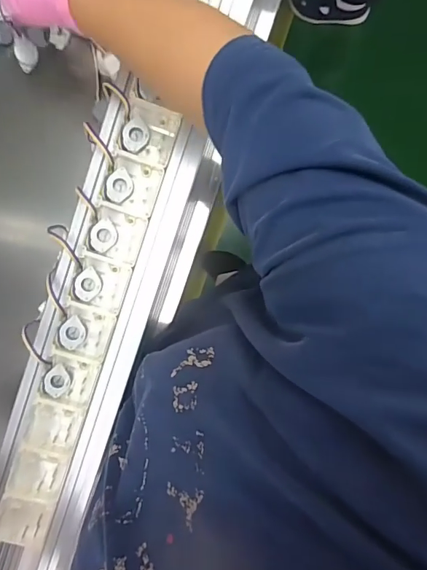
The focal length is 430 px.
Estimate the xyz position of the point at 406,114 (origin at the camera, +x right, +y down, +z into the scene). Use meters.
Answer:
(0.742, -0.655, 1.666)

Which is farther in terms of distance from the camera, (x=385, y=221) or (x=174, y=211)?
(x=174, y=211)

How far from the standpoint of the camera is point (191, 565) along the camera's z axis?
0.246m

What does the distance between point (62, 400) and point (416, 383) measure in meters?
0.359

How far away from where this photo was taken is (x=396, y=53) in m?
1.638

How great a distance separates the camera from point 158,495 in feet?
0.928

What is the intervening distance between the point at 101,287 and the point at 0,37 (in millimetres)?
351

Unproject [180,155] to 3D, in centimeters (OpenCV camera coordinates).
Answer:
(-3.2, -12.6, 42.3)

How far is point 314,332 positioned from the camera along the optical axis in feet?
0.633

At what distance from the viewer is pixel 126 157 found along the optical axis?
0.420 metres

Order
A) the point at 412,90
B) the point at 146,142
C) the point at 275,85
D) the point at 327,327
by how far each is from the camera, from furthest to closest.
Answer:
1. the point at 412,90
2. the point at 146,142
3. the point at 275,85
4. the point at 327,327

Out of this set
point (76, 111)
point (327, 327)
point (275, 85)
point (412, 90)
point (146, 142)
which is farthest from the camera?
point (412, 90)

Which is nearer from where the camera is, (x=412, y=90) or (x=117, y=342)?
(x=117, y=342)

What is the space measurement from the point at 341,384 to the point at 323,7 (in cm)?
142.9

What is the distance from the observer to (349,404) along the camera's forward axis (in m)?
0.173

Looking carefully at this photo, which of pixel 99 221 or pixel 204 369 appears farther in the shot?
pixel 99 221

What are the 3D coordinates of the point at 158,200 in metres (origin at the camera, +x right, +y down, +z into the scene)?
(-0.054, -0.083, 0.428)

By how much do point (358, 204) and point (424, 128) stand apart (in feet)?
5.521

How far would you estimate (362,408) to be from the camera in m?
0.170

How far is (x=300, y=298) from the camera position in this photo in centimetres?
20.5

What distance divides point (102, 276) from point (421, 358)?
0.324 metres

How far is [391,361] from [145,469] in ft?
0.649

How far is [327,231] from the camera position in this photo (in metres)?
0.205
